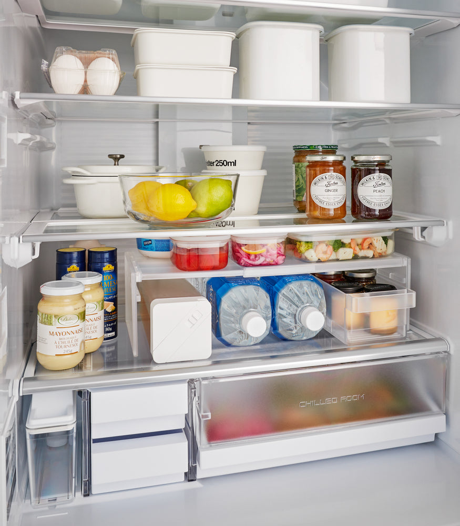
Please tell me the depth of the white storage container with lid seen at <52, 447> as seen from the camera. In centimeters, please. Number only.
112.7
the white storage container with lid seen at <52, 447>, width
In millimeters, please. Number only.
66
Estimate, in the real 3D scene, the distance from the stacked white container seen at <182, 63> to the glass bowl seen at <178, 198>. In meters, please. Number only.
0.193
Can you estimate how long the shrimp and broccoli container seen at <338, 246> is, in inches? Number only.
6.7
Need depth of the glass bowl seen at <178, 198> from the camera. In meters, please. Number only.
1.167
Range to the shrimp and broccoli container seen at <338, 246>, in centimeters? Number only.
129.4
